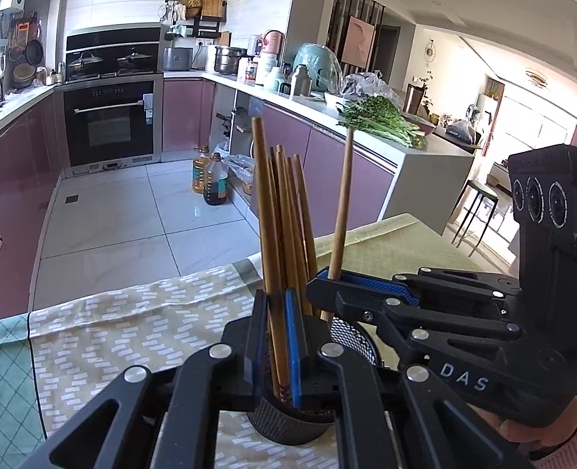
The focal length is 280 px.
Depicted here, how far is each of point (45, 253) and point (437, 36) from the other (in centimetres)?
589.3

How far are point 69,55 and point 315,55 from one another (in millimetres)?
2016

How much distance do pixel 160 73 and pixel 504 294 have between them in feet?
7.481

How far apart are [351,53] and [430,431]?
12.812 feet

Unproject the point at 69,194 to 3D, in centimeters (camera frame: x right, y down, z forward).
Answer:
(-159.7, -28.6, 154.5)

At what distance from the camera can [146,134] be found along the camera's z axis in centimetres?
192.7

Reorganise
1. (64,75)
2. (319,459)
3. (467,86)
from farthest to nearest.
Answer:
(467,86)
(64,75)
(319,459)

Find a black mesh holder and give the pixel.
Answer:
[292,419]

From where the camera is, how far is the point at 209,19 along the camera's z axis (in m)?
1.950

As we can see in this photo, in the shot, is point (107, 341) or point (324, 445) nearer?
point (324, 445)

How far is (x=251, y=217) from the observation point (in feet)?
5.386

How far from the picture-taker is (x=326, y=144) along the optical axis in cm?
92.3

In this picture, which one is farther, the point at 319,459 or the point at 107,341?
the point at 107,341

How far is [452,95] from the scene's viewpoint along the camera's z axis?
14.333 ft

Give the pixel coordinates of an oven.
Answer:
(111, 123)

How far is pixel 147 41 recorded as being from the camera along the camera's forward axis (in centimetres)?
171.6

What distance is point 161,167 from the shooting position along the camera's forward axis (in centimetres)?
208.6

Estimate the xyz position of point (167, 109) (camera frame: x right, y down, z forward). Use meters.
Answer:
(-0.957, -0.991, 1.897)

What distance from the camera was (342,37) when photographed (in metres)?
2.817
